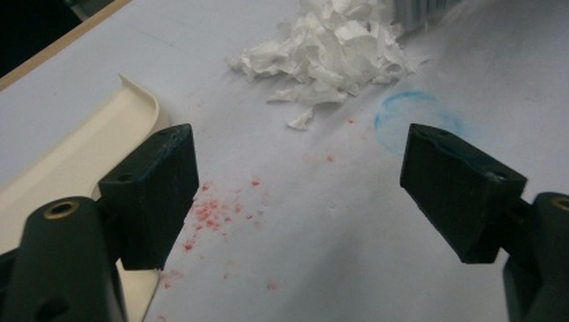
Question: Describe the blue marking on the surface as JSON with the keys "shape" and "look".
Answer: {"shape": "roughly round", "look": "faint and smudged"}

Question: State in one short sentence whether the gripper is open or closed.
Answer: The gripper is open.

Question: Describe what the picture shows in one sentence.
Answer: A gripper's dark jaws are over a pale surface with a cream, curved-edged object on the left, torn white paper-like scraps at the top, and some coloured marks and bits.

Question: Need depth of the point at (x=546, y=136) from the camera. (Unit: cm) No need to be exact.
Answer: 14

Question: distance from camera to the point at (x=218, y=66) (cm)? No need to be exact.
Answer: 25

